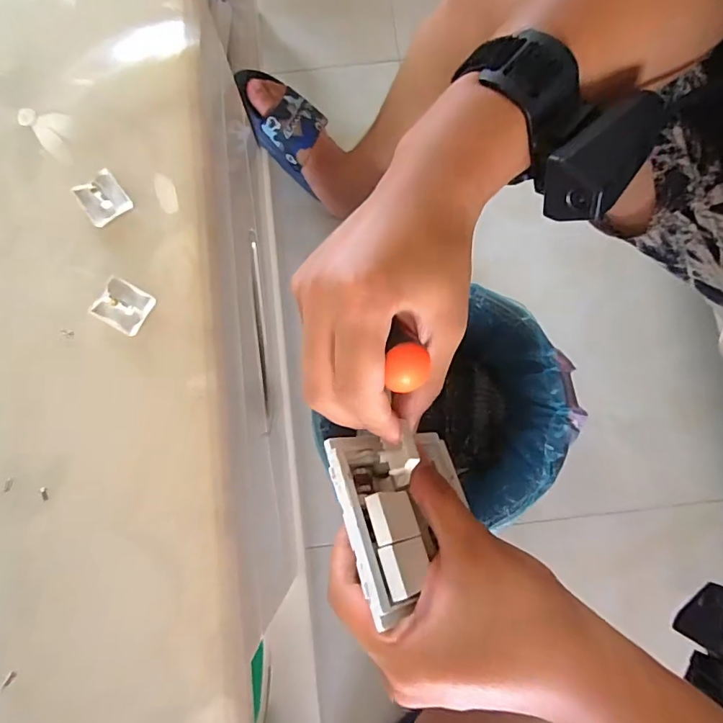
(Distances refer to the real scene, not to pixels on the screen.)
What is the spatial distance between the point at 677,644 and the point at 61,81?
907 millimetres

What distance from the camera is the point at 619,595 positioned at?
0.671 m

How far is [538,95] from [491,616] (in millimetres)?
228

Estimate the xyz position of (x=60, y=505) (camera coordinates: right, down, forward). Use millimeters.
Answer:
(-184, 88, 292)

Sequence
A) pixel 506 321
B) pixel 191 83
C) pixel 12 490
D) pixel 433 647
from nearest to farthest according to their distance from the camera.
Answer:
pixel 433 647 → pixel 12 490 → pixel 191 83 → pixel 506 321

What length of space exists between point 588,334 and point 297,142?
0.569m

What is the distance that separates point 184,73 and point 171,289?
15.8cm

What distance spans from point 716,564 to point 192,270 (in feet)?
2.651

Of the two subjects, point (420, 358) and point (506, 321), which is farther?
point (506, 321)

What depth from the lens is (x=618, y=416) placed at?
777 millimetres

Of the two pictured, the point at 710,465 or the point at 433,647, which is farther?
the point at 710,465

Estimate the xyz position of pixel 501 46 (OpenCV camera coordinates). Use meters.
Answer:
(0.066, -0.149, 0.225)

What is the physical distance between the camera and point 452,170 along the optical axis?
21.4 centimetres

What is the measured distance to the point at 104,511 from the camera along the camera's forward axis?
0.965 feet

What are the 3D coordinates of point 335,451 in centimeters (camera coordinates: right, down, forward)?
(-1.2, 4.1, 21.8)

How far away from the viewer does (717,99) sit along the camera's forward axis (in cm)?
31.4

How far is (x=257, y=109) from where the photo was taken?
66.3 cm

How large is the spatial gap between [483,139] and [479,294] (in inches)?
11.10

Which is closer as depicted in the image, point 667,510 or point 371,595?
point 371,595

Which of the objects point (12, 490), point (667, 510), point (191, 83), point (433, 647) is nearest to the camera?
point (433, 647)

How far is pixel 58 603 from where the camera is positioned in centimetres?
28.0

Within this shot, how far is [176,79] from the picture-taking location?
13.40 inches

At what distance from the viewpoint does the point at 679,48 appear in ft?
0.808
